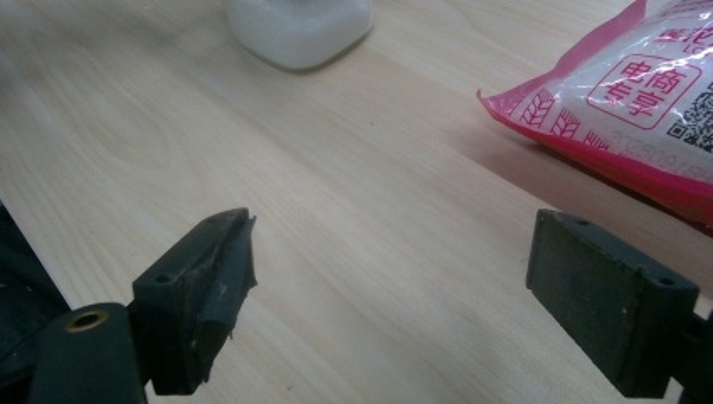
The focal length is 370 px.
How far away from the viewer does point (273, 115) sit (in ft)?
0.64

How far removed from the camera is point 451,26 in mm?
225

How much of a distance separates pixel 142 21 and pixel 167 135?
0.400 feet

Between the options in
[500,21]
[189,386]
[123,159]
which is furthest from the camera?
[500,21]

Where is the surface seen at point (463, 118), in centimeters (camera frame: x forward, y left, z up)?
(18.3, -5.4, 4.2)

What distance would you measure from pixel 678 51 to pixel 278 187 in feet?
0.52

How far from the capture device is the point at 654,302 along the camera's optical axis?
2.41 inches

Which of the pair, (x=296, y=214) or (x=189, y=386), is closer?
(x=189, y=386)

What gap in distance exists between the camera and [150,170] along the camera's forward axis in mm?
179

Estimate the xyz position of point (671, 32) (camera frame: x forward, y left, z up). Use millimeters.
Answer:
(132, -114, 61)

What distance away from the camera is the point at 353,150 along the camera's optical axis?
0.581 ft

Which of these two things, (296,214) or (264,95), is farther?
(264,95)

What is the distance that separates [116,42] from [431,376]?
10.82 inches

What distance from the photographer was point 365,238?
0.497ft

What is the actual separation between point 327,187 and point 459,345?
85mm

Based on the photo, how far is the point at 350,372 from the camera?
12.5 cm

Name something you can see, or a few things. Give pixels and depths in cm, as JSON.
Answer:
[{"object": "bag", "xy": [639, 93], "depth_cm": 12.7}]

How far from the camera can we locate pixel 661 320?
61mm
